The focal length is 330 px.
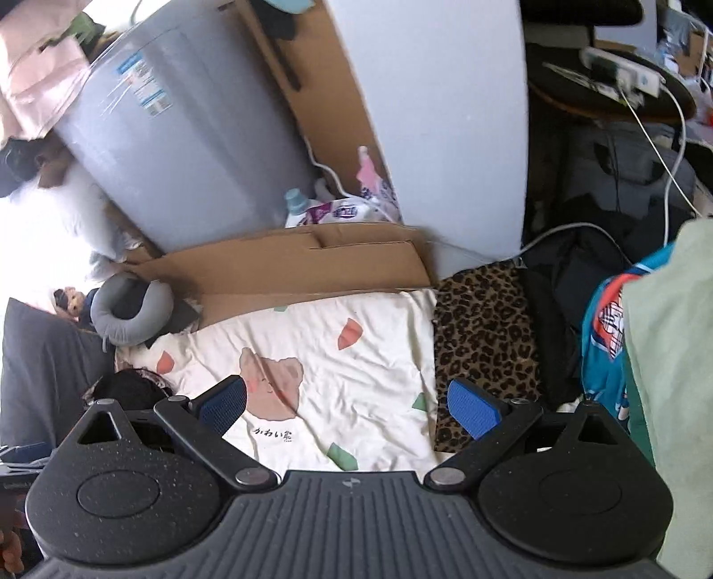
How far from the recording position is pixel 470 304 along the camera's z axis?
2.025 ft

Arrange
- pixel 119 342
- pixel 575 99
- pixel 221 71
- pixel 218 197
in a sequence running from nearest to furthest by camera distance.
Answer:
pixel 575 99 < pixel 221 71 < pixel 218 197 < pixel 119 342

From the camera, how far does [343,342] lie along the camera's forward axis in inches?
29.63

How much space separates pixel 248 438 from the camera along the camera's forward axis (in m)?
0.693

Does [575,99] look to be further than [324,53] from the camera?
No

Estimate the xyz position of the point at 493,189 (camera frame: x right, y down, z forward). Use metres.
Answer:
(0.238, -0.196, 0.511)

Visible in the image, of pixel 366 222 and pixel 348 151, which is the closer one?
pixel 366 222

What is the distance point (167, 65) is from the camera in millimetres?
430

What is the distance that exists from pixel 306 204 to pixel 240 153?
20.3cm

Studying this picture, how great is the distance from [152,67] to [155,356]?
77.4 cm

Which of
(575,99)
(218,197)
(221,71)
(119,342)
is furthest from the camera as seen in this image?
(119,342)

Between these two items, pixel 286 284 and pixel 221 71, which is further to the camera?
pixel 286 284

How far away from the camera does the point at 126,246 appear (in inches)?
31.72

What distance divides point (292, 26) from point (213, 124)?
0.926ft

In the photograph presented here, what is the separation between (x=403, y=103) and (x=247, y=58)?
1.569ft

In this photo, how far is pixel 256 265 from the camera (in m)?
0.819

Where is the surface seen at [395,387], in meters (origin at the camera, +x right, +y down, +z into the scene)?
(0.082, 0.172, 0.655)

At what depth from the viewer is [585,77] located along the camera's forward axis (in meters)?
0.404

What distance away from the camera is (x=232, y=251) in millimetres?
790

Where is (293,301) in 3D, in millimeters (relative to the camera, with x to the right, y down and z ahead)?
(-165, -3, 881)

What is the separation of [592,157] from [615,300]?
0.386 meters

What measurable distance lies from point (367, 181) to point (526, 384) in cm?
55.5

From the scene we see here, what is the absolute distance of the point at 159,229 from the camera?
0.813 m
